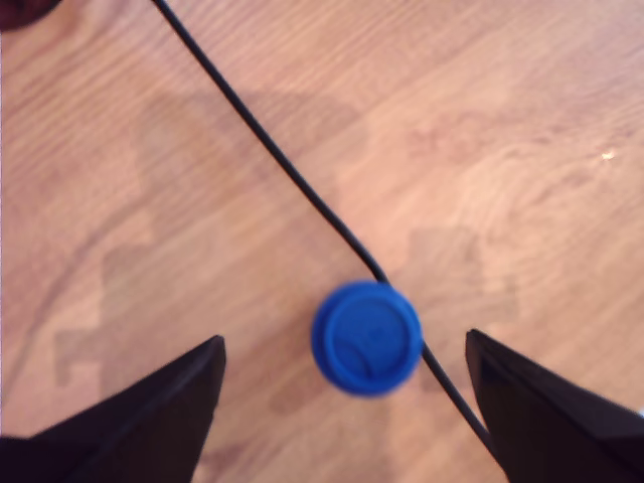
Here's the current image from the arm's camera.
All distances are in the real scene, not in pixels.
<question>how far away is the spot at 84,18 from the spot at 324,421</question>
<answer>Approximately 7.9 inches.</answer>
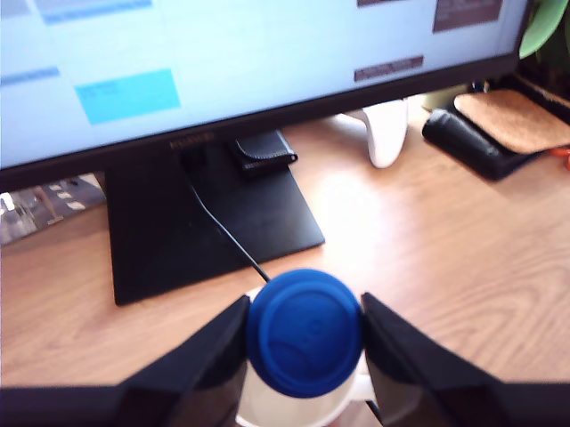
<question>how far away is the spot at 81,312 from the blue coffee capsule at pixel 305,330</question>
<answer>Approximately 11.4 inches.</answer>
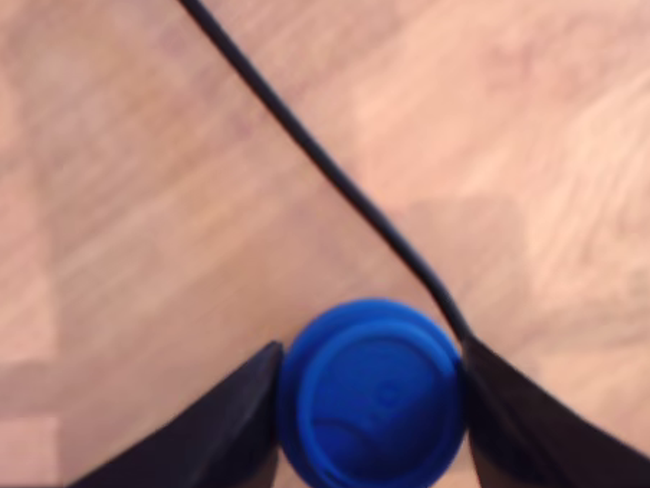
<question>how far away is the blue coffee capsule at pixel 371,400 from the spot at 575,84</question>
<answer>Approximately 4.7 inches.</answer>
